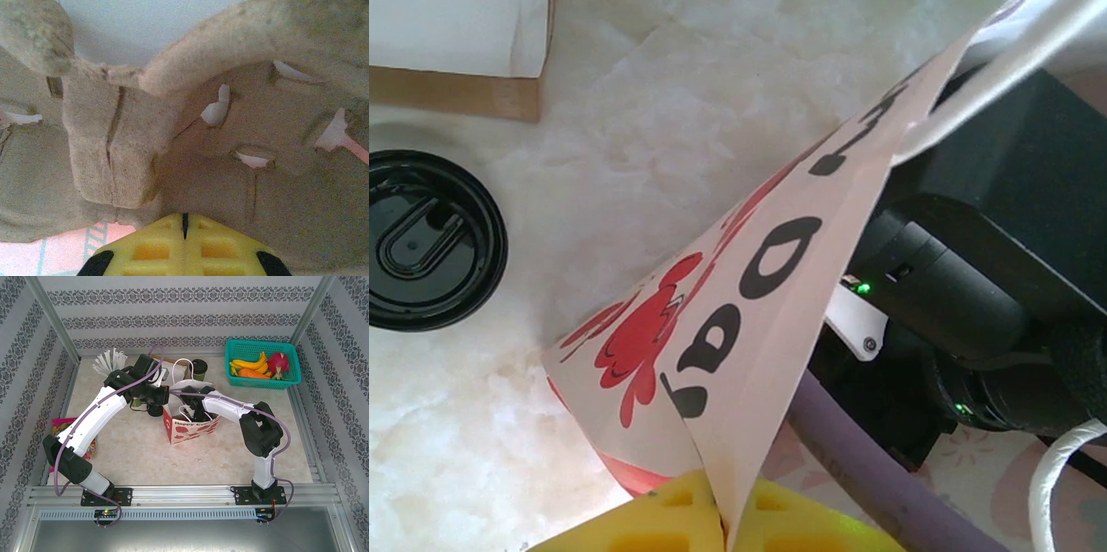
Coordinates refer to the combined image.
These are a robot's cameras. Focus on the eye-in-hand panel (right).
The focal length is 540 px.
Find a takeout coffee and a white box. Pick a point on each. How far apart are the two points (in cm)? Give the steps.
Takeout coffee: at (402, 240), depth ≈ 27.4 cm
White box: at (418, 22), depth ≈ 26.5 cm
Gap in the image plane ≈ 10.9 cm
Depth gap = 27.4 - 26.5 = 0.9 cm
Total distance = sqrt(gap in the image plane^2 + depth gap^2) = sqrt(10.9^2 + 0.9^2) = 10.9 cm
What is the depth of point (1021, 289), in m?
0.115
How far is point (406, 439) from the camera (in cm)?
29.0
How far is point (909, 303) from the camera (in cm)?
13.3
